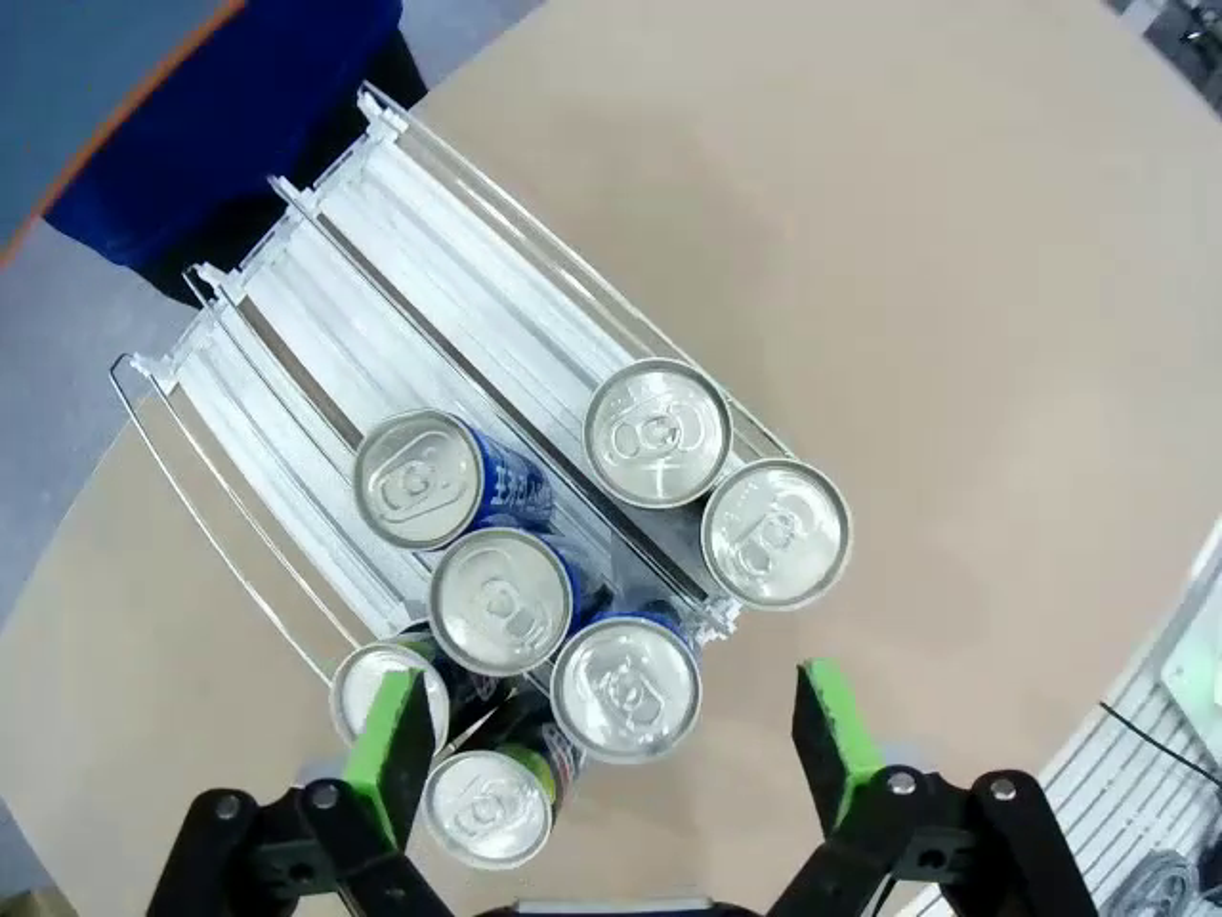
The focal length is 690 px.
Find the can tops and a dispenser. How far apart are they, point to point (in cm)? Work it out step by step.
Can tops: pixel (501, 598), depth ≈ 23.3 cm
Dispenser: pixel (365, 251), depth ≈ 39.6 cm
Difference across the image ≈ 21.3 cm
Depth difference = 39.6 - 23.3 = 16.3 cm
Straight-line distance = √(difference across the image² + depth difference²) = √(21.3² + 16.3²) = 26.8 cm
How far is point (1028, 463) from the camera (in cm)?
35.7
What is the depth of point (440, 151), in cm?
40.2
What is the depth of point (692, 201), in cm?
38.5
